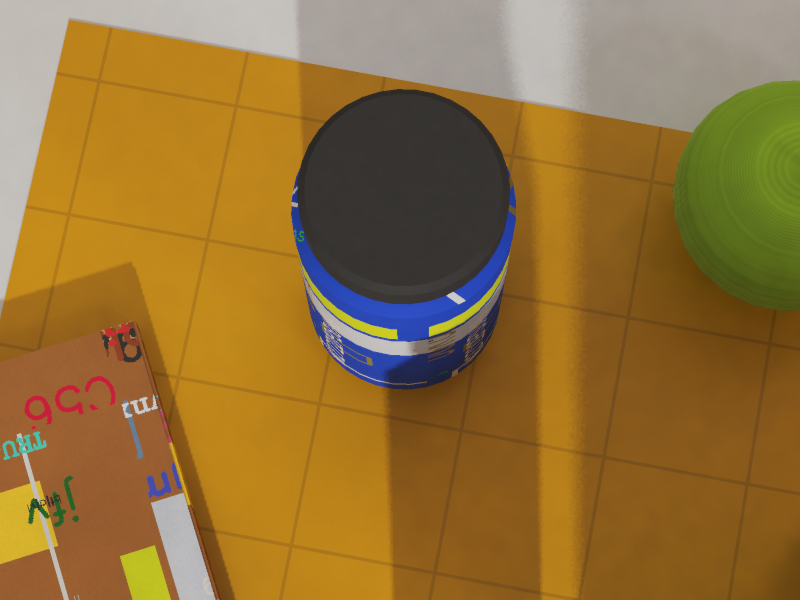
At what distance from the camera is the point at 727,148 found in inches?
27.02

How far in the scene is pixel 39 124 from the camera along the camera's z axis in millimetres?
749

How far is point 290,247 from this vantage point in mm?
740

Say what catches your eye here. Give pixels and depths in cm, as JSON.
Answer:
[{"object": "jar", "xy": [403, 236], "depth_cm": 60.1}]

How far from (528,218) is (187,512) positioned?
0.467 ft

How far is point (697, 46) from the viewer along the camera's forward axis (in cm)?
75.4

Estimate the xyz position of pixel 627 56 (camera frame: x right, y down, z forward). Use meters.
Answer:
(0.073, -0.078, 0.753)

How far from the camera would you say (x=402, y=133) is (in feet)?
1.99

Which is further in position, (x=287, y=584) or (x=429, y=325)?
(x=287, y=584)

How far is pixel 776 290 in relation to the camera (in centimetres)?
69.1

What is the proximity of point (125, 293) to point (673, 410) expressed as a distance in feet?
0.58

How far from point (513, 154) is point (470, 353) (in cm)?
7.6

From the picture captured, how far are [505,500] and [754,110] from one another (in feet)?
0.47

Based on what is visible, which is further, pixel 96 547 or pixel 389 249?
pixel 96 547

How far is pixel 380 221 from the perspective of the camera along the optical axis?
0.60m

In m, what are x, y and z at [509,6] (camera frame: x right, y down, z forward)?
(0.035, -0.095, 0.757)

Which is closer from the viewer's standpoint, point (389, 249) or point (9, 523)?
point (389, 249)

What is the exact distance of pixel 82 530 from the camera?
710mm
